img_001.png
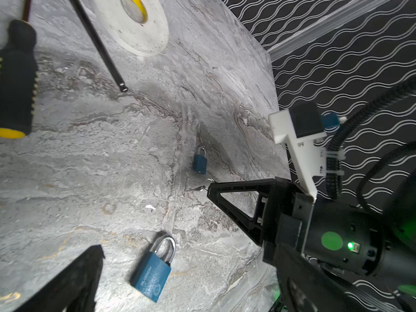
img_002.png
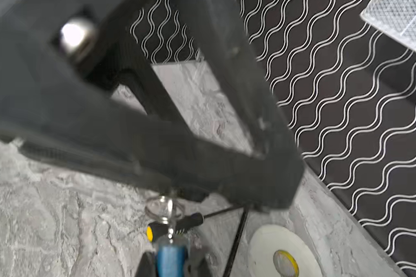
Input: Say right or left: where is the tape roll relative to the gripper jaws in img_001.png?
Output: left
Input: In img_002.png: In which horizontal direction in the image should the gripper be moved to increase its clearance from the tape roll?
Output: left
